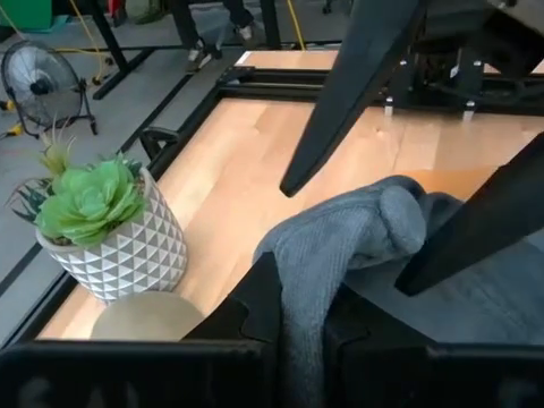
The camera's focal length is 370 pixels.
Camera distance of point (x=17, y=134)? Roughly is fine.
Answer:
9 ft.
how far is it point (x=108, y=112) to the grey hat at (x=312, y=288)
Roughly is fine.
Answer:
10 ft.
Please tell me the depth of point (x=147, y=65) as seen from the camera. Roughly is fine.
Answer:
10 ft.
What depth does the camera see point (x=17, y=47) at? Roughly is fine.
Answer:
8 ft.
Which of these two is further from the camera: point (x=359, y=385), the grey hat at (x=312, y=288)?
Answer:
The grey hat at (x=312, y=288).
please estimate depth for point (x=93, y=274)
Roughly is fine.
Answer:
1 ft.
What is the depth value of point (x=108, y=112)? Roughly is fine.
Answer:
9 ft.
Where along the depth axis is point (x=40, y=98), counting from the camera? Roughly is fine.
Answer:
8 ft.
